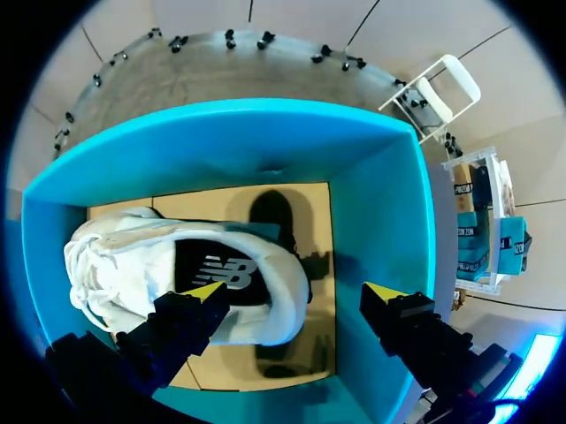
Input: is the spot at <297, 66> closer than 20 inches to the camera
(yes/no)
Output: No
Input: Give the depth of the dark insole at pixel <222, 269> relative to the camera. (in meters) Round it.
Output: 0.14 meters
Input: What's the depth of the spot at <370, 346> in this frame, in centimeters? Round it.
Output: 13 centimeters
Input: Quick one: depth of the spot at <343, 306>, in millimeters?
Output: 191 millimeters
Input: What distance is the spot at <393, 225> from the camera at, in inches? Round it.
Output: 4 inches
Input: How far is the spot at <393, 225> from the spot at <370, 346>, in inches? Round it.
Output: 5 inches
